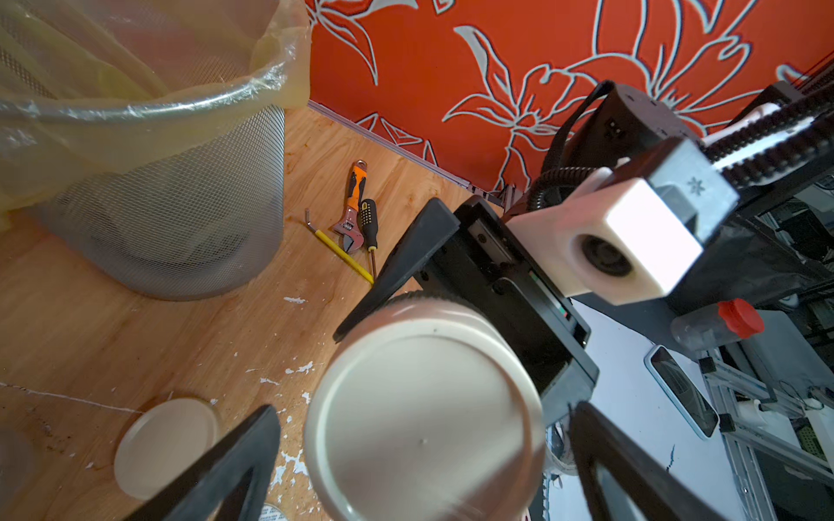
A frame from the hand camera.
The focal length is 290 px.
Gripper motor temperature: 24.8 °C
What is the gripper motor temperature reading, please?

24.8 °C

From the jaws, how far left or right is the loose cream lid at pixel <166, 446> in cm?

left 25.5

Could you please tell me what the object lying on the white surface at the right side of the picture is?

It is a smartphone.

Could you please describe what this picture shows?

A robot gripper holds a container with a round pale top above a wooden surface, with a lined mesh bin, some hand tools and another robot arm nearby, in front of a patterned red-orange backdrop.

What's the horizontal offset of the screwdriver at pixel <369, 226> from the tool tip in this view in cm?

left 8.9

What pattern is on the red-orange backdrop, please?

It has a floral pattern outlined in white and grey.

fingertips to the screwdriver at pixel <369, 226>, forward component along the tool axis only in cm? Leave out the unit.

40.5

